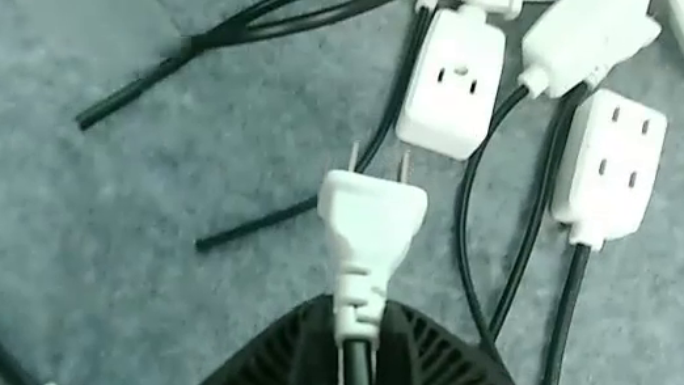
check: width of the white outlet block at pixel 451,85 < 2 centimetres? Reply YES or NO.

NO

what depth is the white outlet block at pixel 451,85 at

The white outlet block at pixel 451,85 is at a depth of 20.3 centimetres.

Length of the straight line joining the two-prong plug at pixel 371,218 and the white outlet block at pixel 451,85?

A straight line from the two-prong plug at pixel 371,218 to the white outlet block at pixel 451,85 would be 8.5 centimetres long.

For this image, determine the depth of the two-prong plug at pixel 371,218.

Along the camera's viewing axis, the two-prong plug at pixel 371,218 is 13.5 centimetres out.

